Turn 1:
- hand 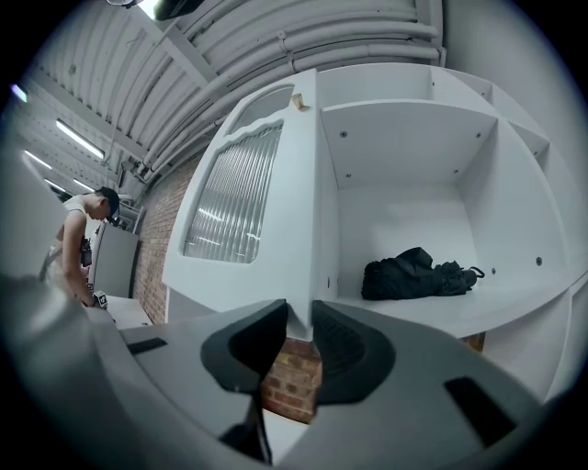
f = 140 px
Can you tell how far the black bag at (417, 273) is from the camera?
0.198 m
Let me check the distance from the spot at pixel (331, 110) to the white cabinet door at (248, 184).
0.192 m
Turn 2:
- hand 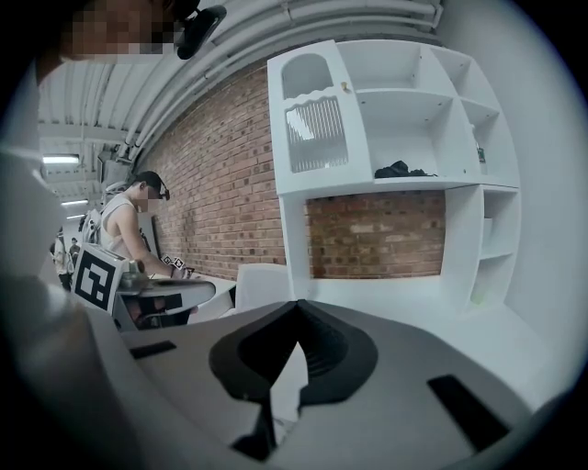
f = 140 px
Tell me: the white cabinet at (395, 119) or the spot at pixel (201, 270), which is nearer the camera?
the white cabinet at (395, 119)
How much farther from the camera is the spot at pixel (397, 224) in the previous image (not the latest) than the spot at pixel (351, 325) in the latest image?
0.243 m
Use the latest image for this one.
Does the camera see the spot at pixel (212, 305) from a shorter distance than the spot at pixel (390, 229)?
no
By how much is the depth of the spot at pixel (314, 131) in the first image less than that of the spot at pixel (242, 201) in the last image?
0.729 m
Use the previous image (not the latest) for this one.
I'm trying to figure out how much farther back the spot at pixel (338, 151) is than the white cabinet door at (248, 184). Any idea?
0.087 m
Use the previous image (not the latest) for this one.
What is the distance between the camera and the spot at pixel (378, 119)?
0.188 m
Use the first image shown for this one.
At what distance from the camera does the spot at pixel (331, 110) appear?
0.191 m
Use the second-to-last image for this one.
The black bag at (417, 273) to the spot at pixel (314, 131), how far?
0.284 m
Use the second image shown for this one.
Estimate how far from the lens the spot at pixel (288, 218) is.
0.496 m
